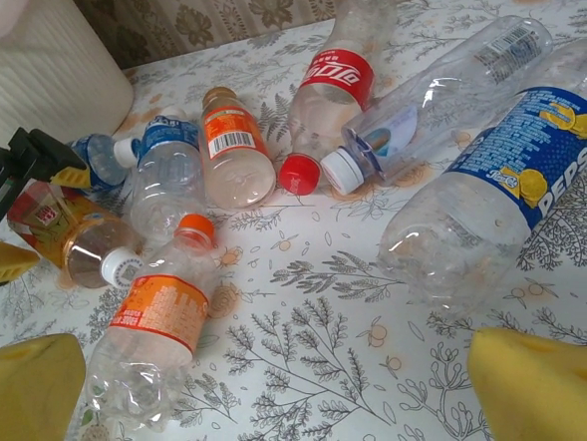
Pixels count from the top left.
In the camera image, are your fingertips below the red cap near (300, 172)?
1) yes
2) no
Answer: 1
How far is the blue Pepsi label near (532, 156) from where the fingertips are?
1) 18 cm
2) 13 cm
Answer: 1
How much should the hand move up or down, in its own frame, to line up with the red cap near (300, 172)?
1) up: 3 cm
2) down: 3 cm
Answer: 2
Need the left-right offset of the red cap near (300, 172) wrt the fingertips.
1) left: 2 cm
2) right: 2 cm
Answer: 2
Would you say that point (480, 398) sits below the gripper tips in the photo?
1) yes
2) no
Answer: 1
